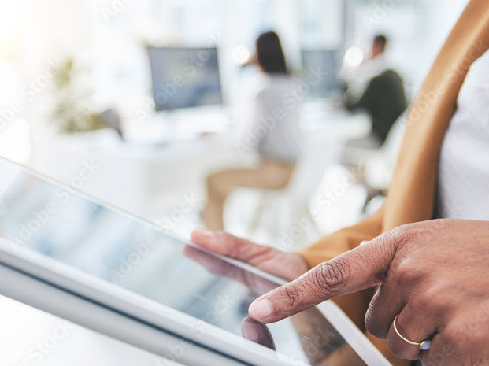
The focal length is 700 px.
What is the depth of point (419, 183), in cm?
101.7
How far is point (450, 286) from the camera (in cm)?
65.3
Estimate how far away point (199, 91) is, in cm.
472.6
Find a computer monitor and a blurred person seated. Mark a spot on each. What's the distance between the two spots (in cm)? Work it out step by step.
Computer monitor: pixel (184, 77), depth ≈ 456.4 cm
Blurred person seated: pixel (262, 134), depth ≈ 431.4 cm
Difference in the image plane ≈ 64.4 cm
Depth difference = 456.4 - 431.4 = 25.0 cm
Total distance = √(difference in the image plane² + depth difference²) = √(64.4² + 25.0²) = 69.1 cm
